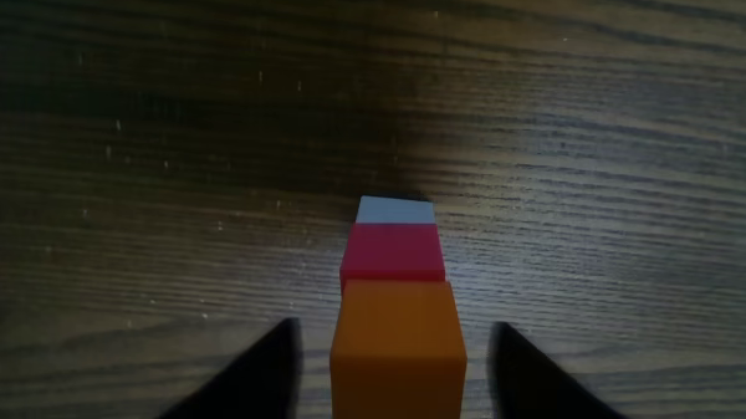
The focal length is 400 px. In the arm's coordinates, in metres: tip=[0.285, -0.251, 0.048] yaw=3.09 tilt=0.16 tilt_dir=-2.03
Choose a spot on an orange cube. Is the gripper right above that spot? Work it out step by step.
Orange cube: at (398, 352)
Going straight down, the gripper lands at: (389, 345)
Error right in the image ≈ 0.001 m
Error up in the image ≈ 0.013 m
Image right, in the arm's axes = (cos(yaw), sin(yaw)) = (cos(3.09), sin(3.09)) = (-0.999, 0.052)
Image up, in the arm's axes = (-sin(yaw), cos(yaw)) = (-0.052, -0.999)
Move = error right × image right + error up × image up = 0.001 × (-0.999, 0.052) + 0.013 × (-0.052, -0.999) = (-0.002, -0.013) m
Target = tip + move = (0.285, -0.251) + (-0.002, -0.013) = (0.283, -0.264) m
Length of the move = √((-0.002)² + (-0.013)²) = 0.013 m
Lined up (within 0.02 m)? 0.013 < 0.02, so yes
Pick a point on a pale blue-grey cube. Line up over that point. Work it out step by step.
Pale blue-grey cube: at (397, 210)
Going straight down, the gripper lands at: (389, 345)
Error right in the image ≈ 0.003 m
Error up in the image ≈ 0.016 m
Image right, in the arm's axes = (cos(yaw), sin(yaw)) = (cos(3.09), sin(3.09)) = (-0.999, 0.052)
Image up, in the arm's axes = (-sin(yaw), cos(yaw)) = (-0.052, -0.999)
Move = error right × image right + error up × image up = 0.003 × (-0.999, 0.052) + 0.016 × (-0.052, -0.999) = (-0.004, -0.016) m
Target = tip + move = (0.285, -0.251) + (-0.004, -0.016) = (0.281, -0.267) m
Length of the move = √((-0.004)² + (-0.016)²) = 0.016 m
Lined up already (within 0.02 m)? 0.016 < 0.02, so yes
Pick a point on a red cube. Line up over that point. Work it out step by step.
Red cube: at (392, 251)
Going straight down, the gripper lands at: (389, 345)
Error right in the image ≈ 0.001 m
Error up in the image ≈ 0.017 m
Image right, in the arm's axes = (cos(yaw), sin(yaw)) = (cos(3.09), sin(3.09)) = (-0.999, 0.052)
Image up, in the arm's axes = (-sin(yaw), cos(yaw)) = (-0.052, -0.999)
Move = error right × image right + error up × image up = 0.001 × (-0.999, 0.052) + 0.017 × (-0.052, -0.999) = (-0.002, -0.017) m
Target = tip + move = (0.285, -0.251) + (-0.002, -0.017) = (0.283, -0.268) m
Length of the move = √((-0.002)² + (-0.017)²) = 0.017 m
Lined up already (within 0.02 m)? 0.017 < 0.02, so yes
